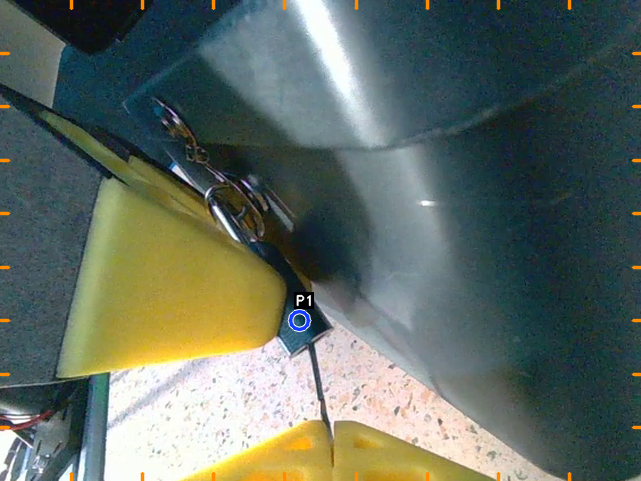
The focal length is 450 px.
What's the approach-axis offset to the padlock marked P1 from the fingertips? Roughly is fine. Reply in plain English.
It's 1 cm.
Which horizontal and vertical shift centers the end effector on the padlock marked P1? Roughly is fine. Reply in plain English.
1 cm to the left and 2 cm up.
